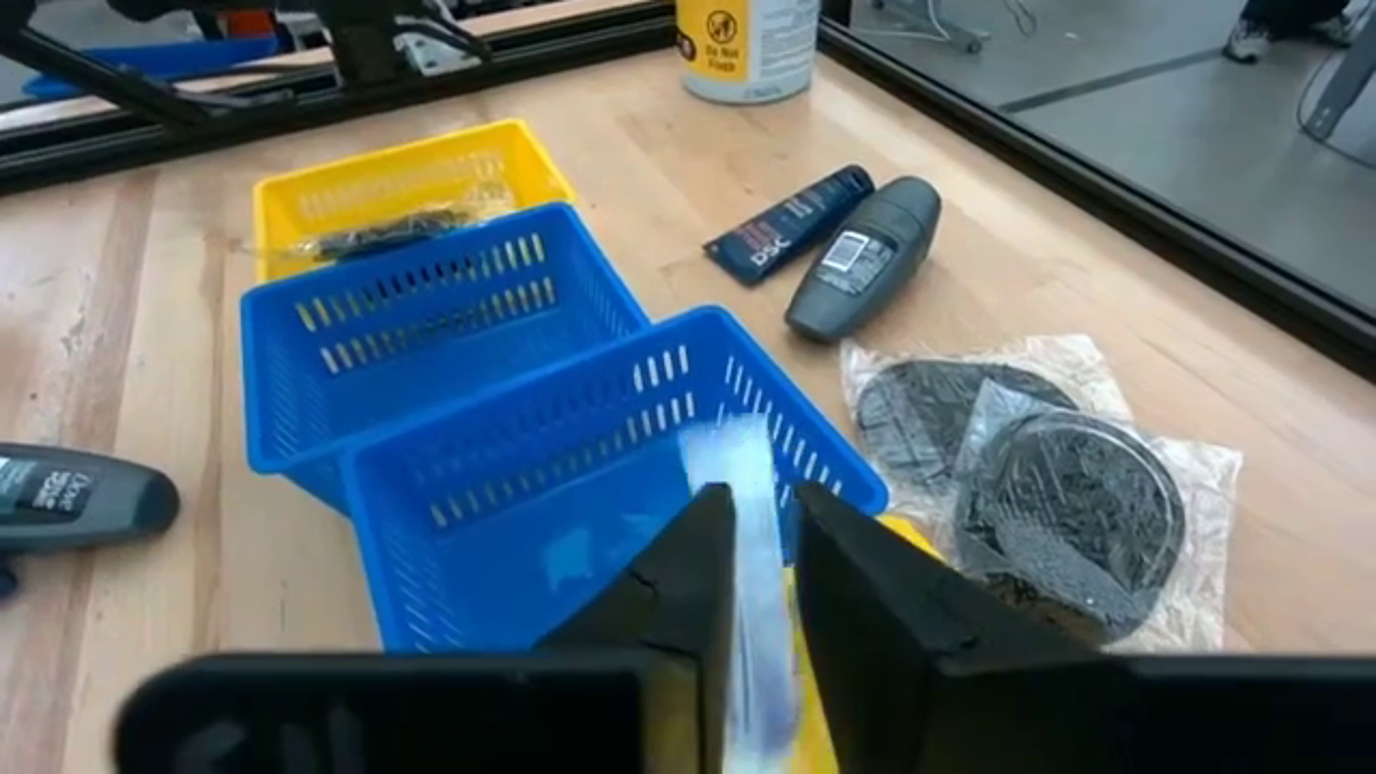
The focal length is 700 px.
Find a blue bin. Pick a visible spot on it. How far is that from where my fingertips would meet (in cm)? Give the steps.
Where the fingertips would meet: at (758, 509), depth ≈ 10.9 cm
Blue bin: at (394, 332), depth ≈ 34.1 cm
Forward = object depth - fingertip depth = 34.1 - 10.9 = 23.2 cm
Right of the fingertips ≈ -15.7 cm
Down from the fingertips ≈ -4.7 cm
Straight-line distance = √(forward² + right² + down²) = √(23.2² + (-15.7)² + (-4.7)²) = 28.4 cm
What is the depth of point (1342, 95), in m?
2.187
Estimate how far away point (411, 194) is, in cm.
41.3
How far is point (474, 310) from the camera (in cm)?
35.3
